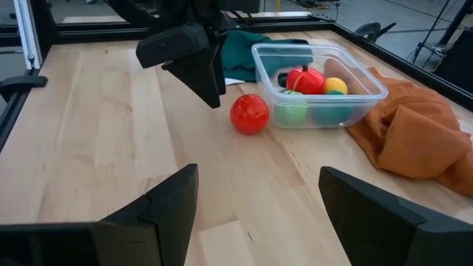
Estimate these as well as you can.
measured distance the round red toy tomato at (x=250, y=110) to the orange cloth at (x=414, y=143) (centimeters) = 20.3
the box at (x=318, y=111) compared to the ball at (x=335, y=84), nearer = box
